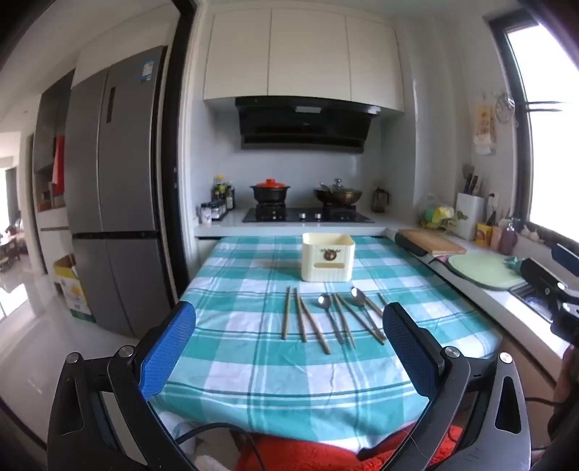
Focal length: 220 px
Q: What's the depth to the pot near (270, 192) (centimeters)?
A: 130.3 cm
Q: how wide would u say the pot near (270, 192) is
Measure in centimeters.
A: 20.2 cm
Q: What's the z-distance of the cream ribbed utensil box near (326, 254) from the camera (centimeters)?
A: 66.6 cm
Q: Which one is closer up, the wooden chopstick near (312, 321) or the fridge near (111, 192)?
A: The wooden chopstick
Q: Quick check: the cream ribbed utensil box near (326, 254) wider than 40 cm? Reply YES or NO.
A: NO
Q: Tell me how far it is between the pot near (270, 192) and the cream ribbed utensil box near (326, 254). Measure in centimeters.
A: 74.8 cm
